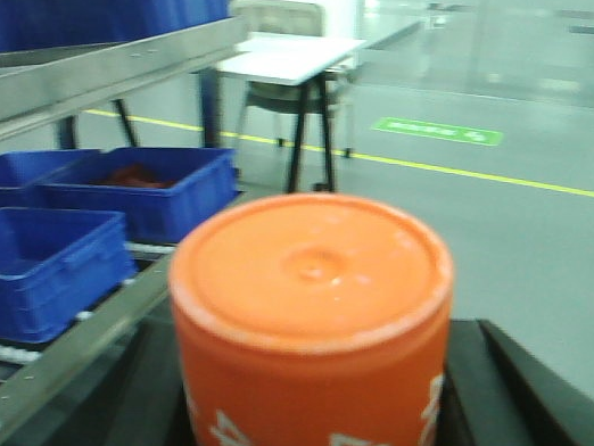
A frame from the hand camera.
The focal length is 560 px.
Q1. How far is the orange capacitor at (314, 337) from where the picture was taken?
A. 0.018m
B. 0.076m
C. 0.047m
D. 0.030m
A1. B

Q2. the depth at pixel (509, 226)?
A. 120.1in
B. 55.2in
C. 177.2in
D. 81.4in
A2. A

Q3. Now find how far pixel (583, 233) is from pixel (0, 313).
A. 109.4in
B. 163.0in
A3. A

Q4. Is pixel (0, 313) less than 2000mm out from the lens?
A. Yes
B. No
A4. A

